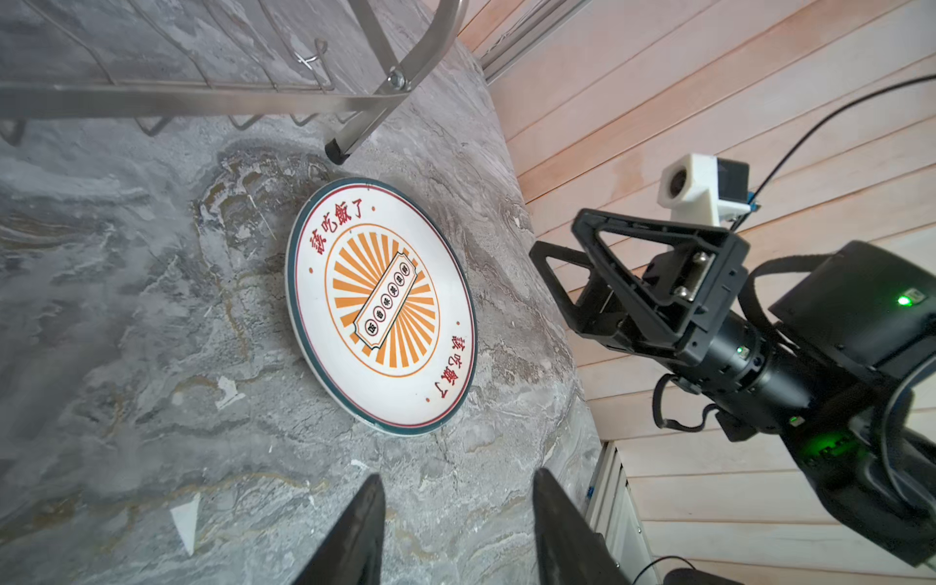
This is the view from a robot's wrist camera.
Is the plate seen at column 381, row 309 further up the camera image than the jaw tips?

Yes.

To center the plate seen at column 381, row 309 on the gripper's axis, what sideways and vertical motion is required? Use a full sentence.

To center the plate seen at column 381, row 309 on the tool axis, the gripper moves 2.2 in to the left and 1.0 in down.

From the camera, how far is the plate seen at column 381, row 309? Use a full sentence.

The plate lies at roughly 9.3 in from the camera.

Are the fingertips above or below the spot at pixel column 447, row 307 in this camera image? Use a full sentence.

The fingertips appear below the spot at pixel column 447, row 307 in the camera image.

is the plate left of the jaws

yes

